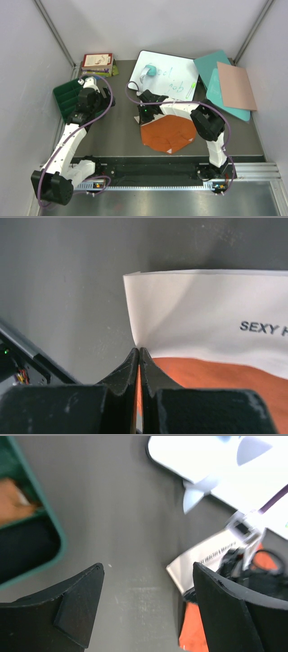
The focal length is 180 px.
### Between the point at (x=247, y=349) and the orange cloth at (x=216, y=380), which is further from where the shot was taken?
the orange cloth at (x=216, y=380)

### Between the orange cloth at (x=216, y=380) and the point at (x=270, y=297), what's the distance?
85 millimeters

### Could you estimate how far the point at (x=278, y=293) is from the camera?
109 millimeters

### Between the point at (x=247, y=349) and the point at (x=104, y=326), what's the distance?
143 millimeters

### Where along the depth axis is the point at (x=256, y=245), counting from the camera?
106 millimeters

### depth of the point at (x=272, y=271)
107 millimeters

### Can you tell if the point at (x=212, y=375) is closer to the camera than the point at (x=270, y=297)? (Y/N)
N

